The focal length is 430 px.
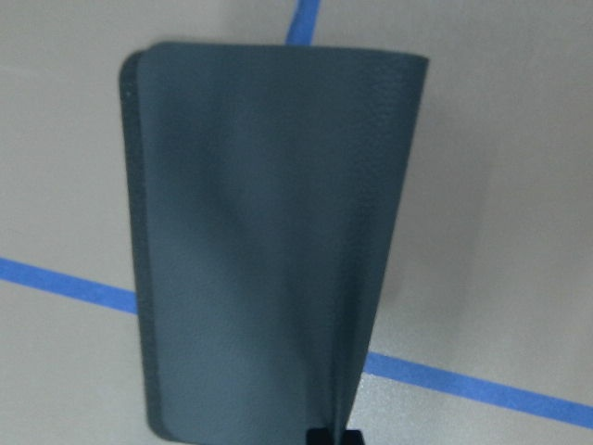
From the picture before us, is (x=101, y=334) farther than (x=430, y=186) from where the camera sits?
Yes

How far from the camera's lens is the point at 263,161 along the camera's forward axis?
0.144 m

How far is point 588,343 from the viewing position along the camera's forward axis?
6.37 inches

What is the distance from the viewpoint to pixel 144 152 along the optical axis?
155 mm

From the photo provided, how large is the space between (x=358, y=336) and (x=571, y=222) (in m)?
0.084

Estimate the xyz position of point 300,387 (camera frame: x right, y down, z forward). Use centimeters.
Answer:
(0.1, 6.2, 15.9)

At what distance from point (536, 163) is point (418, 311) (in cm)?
6.7

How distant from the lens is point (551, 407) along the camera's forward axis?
0.562 ft

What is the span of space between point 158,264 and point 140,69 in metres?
0.071

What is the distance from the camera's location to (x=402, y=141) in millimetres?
135

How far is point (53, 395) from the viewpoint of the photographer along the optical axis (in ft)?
0.645

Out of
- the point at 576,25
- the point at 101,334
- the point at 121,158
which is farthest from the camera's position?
the point at 101,334

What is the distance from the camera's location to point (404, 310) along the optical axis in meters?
0.166

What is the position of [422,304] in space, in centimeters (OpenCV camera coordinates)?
(4.9, 3.2, 16.4)

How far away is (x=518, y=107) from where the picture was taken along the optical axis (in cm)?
13.9

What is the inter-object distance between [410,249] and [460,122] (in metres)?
0.048

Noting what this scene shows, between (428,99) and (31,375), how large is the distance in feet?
0.676

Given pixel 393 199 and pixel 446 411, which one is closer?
pixel 393 199

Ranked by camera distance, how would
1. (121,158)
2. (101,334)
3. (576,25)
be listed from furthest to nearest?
1. (101,334)
2. (121,158)
3. (576,25)

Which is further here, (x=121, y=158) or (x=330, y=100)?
(x=121, y=158)

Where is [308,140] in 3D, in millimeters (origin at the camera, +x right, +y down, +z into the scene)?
(4, -26, 136)

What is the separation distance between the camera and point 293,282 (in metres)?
0.149
